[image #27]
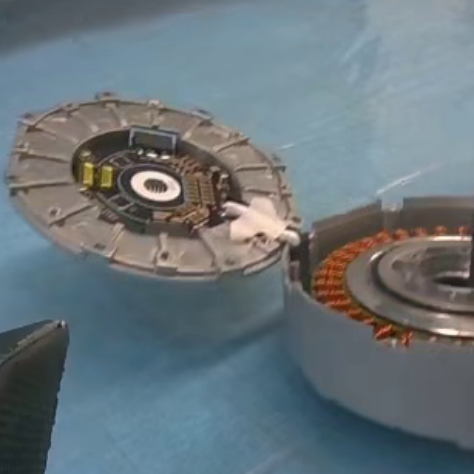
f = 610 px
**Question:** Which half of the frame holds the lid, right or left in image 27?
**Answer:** left

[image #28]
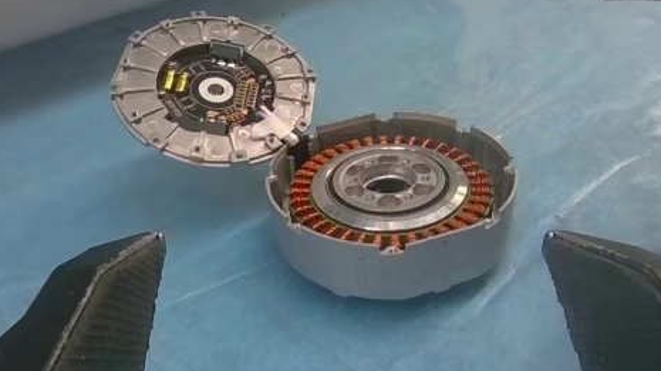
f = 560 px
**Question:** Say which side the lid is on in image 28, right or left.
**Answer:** left

